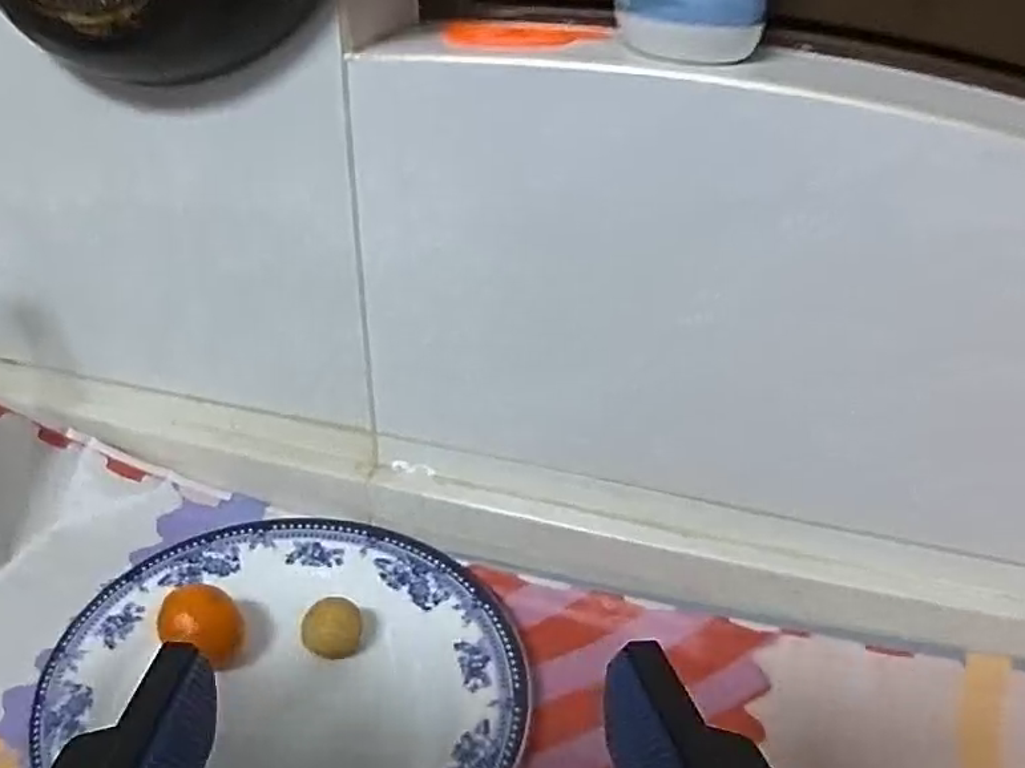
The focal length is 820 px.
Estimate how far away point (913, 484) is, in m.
0.302
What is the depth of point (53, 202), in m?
0.407
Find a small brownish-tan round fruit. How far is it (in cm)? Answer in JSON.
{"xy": [334, 622], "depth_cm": 35.4}
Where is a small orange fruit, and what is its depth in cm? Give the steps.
Pixel: (194, 615)
Opposite edges: (163, 600), (241, 639)
Size in the image = sqrt((241 - 163)^2 + (639 - 600)^2) = 87 px
Physical size: about 3.9 cm
Distance from the camera = focal length * physical size / size in the image = 820 * 3.9 / 87 = 36.8 cm
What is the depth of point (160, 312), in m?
0.421
